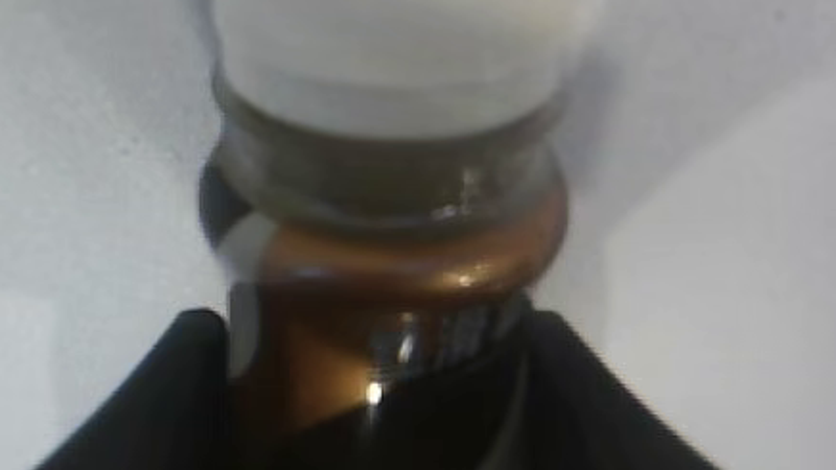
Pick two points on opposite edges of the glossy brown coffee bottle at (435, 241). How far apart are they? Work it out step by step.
True size ≈ 3.3 cm
Endpoints: (209, 241), (560, 241)
Size in the image = 560 − 209 = 351 px
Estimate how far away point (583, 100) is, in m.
0.12
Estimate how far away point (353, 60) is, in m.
0.07
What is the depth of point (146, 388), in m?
0.10
